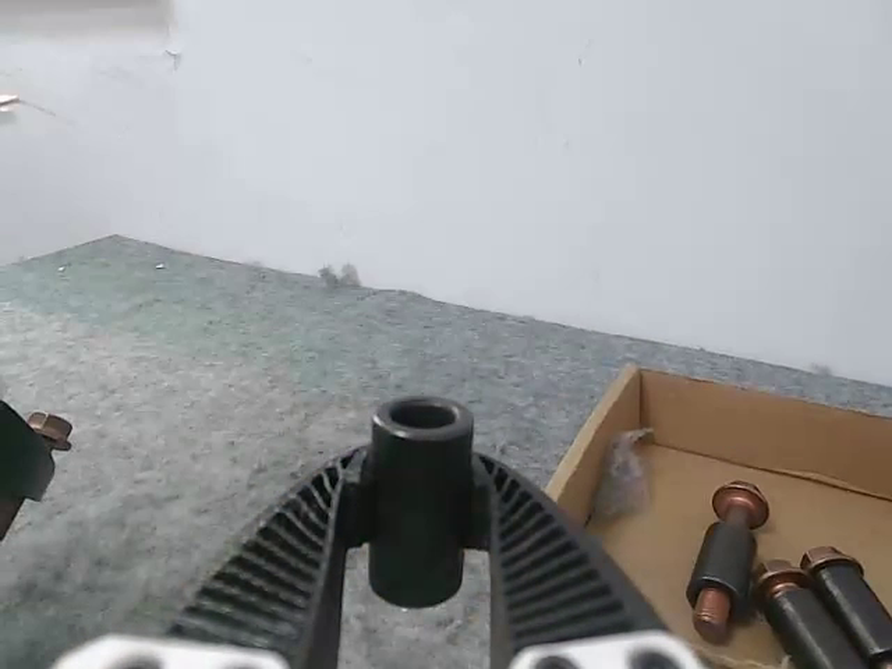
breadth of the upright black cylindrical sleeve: 20 millimetres.
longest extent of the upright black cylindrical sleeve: 40 millimetres.
